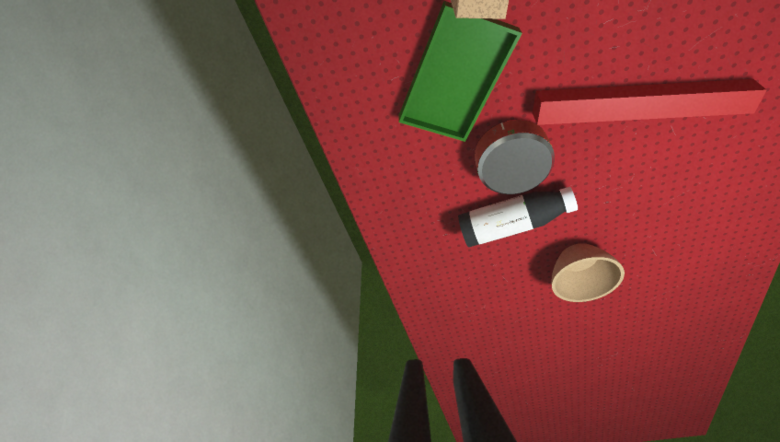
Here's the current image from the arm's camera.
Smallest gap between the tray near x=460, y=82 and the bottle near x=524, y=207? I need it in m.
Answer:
0.104
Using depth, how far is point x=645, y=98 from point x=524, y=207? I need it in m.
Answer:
0.171
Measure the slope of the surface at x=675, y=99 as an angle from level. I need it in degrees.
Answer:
1
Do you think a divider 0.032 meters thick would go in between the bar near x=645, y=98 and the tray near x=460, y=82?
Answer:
yes
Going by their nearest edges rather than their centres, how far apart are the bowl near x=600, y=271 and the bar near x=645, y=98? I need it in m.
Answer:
0.192
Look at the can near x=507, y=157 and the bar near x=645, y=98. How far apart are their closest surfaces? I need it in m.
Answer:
0.008
